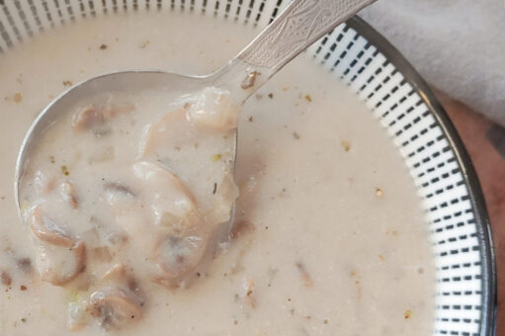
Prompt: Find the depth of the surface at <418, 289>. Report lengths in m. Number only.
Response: 0.272

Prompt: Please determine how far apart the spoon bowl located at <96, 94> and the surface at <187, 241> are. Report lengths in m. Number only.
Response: 0.042

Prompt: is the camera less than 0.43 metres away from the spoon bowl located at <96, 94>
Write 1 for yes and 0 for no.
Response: 1

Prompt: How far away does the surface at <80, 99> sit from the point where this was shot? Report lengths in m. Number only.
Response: 0.273

